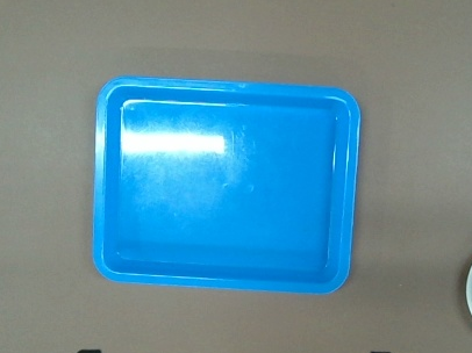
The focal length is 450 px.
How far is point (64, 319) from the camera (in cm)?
61.7
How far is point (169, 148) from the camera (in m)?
0.598
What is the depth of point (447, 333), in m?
0.620
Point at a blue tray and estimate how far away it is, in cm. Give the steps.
Position in the image: (226, 179)
Endpoints: (94, 178), (354, 192)
Span in pixels = √((354 − 94)² + (192 − 178)²) = 260 px
Real span ≈ 33.4 cm
Depth = focal length × real span / span in pixels = 450 × 33.4 / 260 = 57.8 cm
